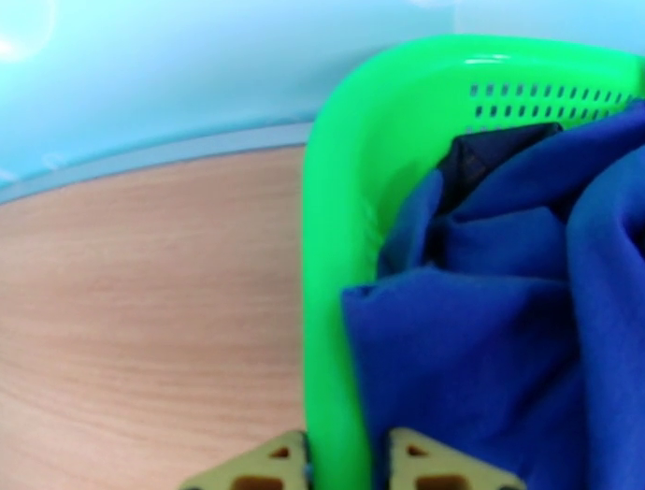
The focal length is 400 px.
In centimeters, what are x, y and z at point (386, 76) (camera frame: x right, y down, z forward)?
(2.2, -6.0, 12.9)

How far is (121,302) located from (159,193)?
78 mm

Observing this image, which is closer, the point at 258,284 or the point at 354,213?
the point at 354,213

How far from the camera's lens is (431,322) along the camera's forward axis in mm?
87

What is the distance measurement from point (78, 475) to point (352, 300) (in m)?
0.23

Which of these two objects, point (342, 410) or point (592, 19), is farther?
point (592, 19)

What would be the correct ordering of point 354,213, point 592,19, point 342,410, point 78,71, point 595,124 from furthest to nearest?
point 78,71 → point 592,19 → point 595,124 → point 354,213 → point 342,410

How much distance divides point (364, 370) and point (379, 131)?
0.08 meters

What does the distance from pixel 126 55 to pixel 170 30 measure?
0.04m

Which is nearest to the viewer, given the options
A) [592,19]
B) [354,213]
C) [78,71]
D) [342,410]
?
[342,410]

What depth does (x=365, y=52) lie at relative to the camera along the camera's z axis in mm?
220

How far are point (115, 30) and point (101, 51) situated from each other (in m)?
0.02

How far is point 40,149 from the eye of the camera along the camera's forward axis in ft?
0.90

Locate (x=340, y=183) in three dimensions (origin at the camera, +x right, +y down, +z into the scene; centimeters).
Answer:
(0.5, -1.7, 11.2)

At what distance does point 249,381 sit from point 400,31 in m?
0.21

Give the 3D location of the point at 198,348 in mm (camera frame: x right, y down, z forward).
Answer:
(-68, 55, 201)

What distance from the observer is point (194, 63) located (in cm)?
22.3

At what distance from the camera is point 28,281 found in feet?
0.79

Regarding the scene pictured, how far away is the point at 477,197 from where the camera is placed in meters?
0.15

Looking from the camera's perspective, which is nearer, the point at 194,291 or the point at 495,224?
the point at 495,224

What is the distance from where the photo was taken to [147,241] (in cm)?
23.5

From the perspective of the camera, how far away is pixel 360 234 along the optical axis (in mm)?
108

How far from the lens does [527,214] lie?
0.14 metres
